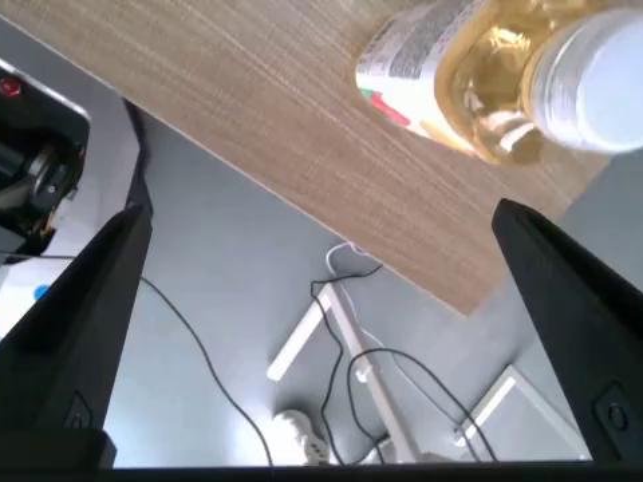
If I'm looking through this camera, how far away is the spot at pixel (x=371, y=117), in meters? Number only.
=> 0.304
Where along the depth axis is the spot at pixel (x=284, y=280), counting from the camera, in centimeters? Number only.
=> 119.0
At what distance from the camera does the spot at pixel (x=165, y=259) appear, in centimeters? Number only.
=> 109.6
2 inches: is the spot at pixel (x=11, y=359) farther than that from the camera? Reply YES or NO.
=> YES
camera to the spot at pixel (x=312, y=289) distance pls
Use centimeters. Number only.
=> 121.9
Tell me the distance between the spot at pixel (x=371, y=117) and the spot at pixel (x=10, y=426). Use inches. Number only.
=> 11.0
